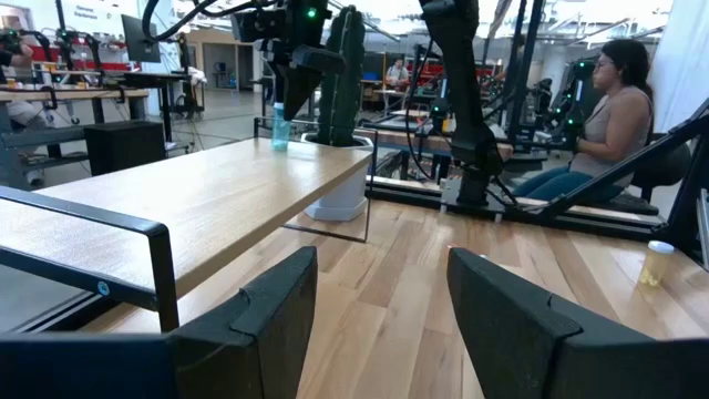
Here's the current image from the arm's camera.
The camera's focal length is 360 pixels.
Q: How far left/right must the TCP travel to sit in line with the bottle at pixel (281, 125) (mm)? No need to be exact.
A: 114 mm left.
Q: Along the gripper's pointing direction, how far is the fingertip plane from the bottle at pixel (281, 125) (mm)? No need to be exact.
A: 399 mm.
